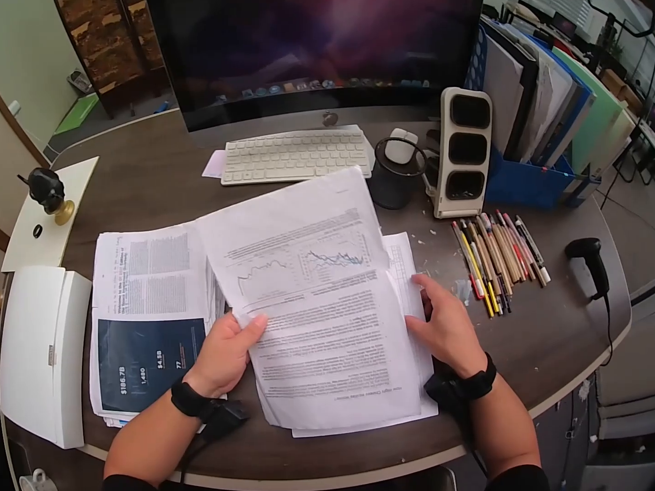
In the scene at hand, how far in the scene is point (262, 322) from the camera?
0.341m

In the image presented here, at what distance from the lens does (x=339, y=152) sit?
52.2 centimetres

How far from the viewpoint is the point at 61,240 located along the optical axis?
41.6 centimetres

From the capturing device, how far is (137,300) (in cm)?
35.2

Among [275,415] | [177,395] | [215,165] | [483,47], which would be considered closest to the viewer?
[177,395]

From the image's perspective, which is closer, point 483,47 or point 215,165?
point 483,47

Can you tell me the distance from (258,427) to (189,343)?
0.503ft

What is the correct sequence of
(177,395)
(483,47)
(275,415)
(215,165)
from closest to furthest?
(177,395), (275,415), (483,47), (215,165)

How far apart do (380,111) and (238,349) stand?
56.5 centimetres

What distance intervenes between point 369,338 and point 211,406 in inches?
8.19

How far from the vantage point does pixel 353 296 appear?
1.047 feet

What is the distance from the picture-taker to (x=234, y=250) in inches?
12.97

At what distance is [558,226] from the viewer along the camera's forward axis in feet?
1.676

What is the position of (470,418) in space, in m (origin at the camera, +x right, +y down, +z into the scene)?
(0.208, 0.241, 0.304)

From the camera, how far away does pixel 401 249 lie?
1.465 feet

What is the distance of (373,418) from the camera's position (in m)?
0.263

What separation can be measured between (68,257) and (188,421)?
1.448 ft

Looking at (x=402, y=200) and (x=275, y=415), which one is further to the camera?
(x=402, y=200)

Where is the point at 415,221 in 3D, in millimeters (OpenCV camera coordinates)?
(159, -42, 489)

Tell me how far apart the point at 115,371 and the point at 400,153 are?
639 millimetres

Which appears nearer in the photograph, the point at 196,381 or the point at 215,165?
the point at 196,381

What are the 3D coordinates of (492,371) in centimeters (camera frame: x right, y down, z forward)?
(21.6, 16.0, 29.0)

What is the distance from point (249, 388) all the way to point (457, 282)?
1.186 ft
